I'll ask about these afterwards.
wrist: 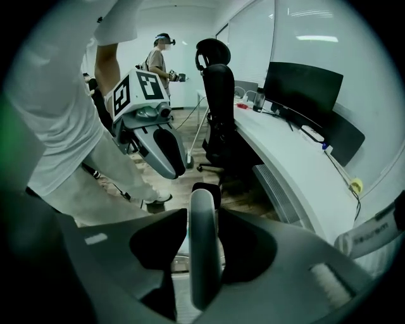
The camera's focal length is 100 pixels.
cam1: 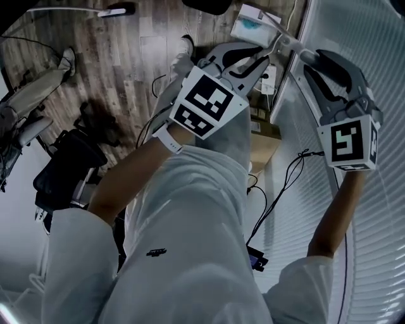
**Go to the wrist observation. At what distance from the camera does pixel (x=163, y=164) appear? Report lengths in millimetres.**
About 141 millimeters.

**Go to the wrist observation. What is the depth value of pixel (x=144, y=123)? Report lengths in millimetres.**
About 136 millimeters.

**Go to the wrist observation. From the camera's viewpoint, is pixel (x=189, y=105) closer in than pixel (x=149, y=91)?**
No.

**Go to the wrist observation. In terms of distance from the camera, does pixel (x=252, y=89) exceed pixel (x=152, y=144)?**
Yes.

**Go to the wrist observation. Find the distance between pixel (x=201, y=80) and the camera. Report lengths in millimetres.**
About 2164 millimeters.

